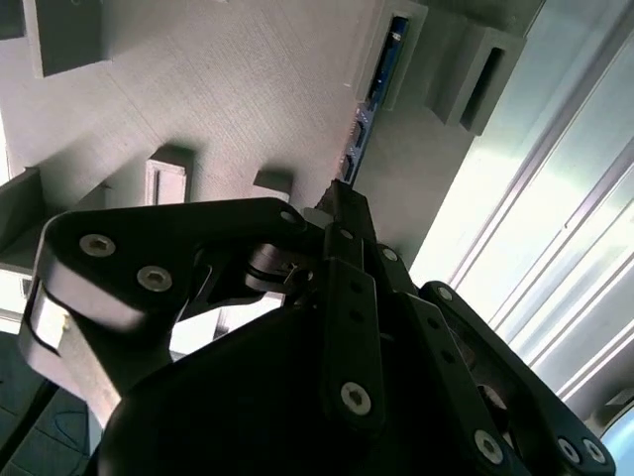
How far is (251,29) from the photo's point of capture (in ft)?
0.50

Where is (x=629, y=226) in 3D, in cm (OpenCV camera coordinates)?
(16.1, -0.4, 19.9)

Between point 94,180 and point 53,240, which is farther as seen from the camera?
point 94,180

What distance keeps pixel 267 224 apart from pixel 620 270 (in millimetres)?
211

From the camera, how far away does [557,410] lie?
0.296 feet

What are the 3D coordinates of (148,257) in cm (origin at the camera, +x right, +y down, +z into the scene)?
(-3.4, 0.5, 8.0)

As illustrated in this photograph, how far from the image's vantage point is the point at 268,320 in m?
0.08

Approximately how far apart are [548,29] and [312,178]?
113 mm

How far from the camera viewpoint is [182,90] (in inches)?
6.49

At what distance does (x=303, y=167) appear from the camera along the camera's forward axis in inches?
7.17

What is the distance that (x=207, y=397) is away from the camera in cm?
6.2

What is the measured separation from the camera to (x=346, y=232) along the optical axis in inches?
5.04

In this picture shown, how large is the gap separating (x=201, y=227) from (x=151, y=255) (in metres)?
0.02

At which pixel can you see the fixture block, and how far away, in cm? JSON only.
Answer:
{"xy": [272, 182], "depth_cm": 18.1}

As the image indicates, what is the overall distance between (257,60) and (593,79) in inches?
5.54

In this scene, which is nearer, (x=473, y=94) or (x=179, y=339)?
(x=473, y=94)

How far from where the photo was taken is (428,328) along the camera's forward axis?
93 mm

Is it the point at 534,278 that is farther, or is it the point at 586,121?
the point at 534,278
